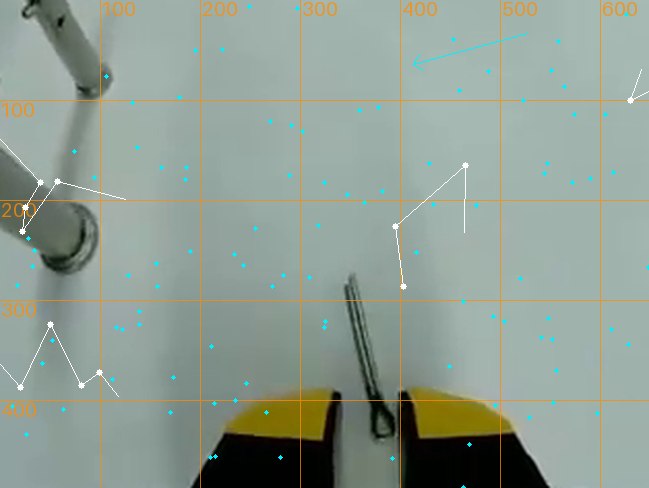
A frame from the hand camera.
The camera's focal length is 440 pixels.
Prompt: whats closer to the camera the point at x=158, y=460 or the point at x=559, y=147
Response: point at x=158, y=460

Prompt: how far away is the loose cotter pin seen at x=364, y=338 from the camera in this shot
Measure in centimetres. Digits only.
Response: 13.3

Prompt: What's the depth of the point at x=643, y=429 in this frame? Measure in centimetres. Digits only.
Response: 11.9

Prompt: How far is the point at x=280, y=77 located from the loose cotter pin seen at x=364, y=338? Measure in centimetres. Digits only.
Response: 10.4

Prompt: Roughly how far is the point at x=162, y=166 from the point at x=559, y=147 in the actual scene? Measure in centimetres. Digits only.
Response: 15.4

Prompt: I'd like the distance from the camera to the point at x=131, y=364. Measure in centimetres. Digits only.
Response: 13.0

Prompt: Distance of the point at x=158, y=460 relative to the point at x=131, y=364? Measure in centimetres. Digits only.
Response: 3.2

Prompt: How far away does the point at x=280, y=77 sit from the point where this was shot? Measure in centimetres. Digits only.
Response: 16.5

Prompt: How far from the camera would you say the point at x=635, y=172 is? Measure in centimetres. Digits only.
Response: 15.2

